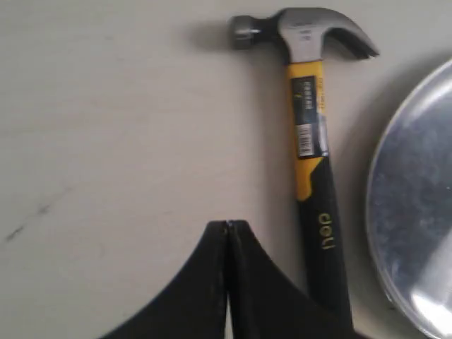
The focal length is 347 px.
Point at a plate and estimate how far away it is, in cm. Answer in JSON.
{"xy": [417, 212], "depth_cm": 29.4}
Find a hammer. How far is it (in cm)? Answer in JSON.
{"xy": [314, 141], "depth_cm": 25.5}
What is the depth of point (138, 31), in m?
0.27
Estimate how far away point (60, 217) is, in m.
0.26
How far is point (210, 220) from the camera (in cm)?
27.7
